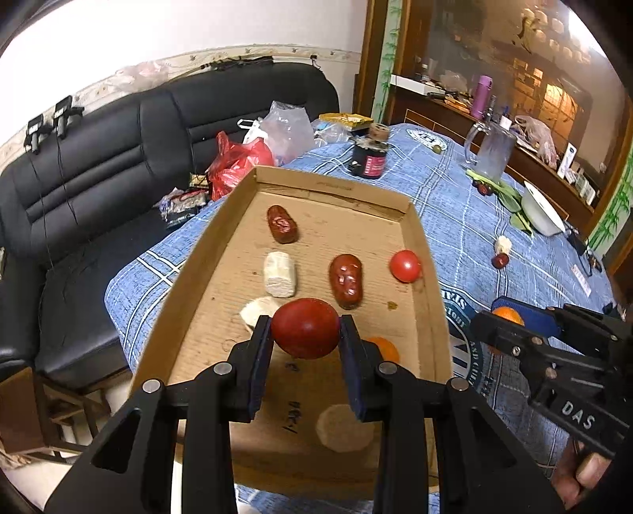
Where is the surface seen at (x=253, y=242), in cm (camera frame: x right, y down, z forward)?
(-5.3, -1.7, 24.5)

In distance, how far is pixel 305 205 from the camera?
11.69 inches

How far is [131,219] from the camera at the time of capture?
79.5cm

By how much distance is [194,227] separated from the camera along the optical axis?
253mm

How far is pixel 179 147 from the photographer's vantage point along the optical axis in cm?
81.5

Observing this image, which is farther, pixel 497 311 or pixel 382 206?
pixel 382 206

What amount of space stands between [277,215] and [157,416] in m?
0.207

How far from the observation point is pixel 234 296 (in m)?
0.199

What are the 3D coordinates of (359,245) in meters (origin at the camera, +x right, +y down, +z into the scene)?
(0.059, -0.015, 0.261)

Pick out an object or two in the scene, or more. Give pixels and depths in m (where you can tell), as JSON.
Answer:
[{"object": "cardboard tray", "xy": [332, 189], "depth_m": 0.290}, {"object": "black sofa", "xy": [99, 165]}, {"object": "pale round slice", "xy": [344, 429], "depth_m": 0.113}, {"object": "dark red tomato", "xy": [306, 327], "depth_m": 0.102}, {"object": "small tomato", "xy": [404, 265], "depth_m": 0.220}]

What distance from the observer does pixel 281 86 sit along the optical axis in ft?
3.179

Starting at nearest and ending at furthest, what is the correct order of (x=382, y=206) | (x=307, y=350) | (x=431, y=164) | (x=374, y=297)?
(x=307, y=350) < (x=374, y=297) < (x=382, y=206) < (x=431, y=164)

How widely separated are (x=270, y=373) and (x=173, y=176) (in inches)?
36.66

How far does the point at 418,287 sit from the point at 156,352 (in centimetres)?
23.1

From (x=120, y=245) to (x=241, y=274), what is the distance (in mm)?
781

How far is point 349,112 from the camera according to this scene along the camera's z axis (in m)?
1.474

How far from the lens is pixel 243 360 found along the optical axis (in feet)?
0.276

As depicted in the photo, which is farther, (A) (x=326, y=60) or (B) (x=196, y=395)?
(A) (x=326, y=60)
